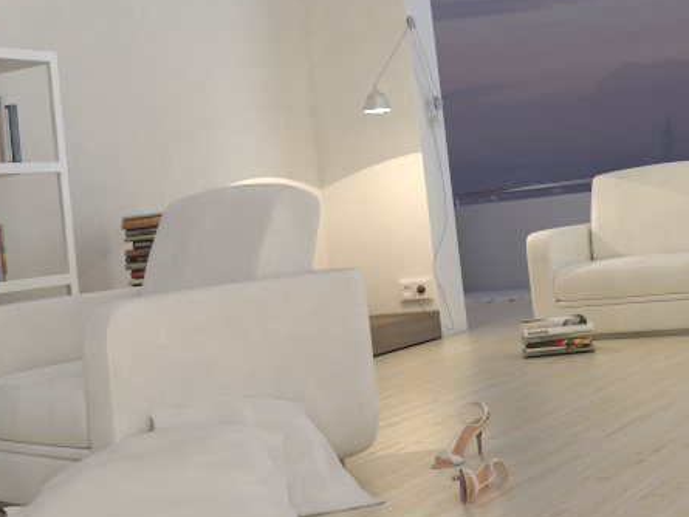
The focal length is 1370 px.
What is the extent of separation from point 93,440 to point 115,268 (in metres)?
3.23

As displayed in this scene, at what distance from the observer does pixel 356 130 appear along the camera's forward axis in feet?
26.9

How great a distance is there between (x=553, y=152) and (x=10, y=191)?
31.3ft

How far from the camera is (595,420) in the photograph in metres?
4.46

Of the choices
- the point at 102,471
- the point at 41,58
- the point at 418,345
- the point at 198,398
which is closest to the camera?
the point at 102,471

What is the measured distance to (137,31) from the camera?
6.92 meters

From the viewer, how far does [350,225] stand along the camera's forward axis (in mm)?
8286

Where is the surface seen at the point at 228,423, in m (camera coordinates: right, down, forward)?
(-0.30, 0.42, 3.54)

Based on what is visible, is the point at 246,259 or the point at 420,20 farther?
the point at 420,20

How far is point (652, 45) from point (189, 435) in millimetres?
12541

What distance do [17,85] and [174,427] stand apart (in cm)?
317

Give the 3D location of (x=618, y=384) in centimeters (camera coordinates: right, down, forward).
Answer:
(103, 47, 525)

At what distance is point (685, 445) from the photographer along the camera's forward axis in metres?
3.87

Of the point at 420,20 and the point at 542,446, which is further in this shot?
the point at 420,20

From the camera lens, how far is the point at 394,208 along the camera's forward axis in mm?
8130

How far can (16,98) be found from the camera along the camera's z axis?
6127 mm

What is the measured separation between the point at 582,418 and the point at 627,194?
125 inches

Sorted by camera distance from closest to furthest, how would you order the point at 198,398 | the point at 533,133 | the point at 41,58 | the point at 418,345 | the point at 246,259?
the point at 198,398 → the point at 246,259 → the point at 41,58 → the point at 418,345 → the point at 533,133

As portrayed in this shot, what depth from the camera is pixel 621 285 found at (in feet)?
22.6

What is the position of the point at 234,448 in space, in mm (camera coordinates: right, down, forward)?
(-264, 451, 3344)

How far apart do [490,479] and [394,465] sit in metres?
0.60

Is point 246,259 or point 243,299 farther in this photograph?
point 246,259

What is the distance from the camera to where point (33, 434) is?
12.1 ft
